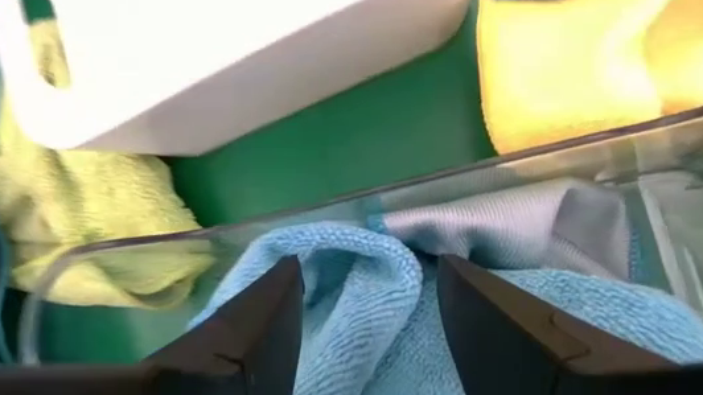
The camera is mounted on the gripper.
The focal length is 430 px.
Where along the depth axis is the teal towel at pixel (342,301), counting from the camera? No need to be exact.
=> 5 inches
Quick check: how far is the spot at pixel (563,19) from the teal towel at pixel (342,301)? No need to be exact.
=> 5 inches
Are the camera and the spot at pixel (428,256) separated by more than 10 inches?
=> No
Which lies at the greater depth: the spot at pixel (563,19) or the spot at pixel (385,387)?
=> The spot at pixel (563,19)
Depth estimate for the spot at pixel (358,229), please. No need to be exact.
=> 5 inches
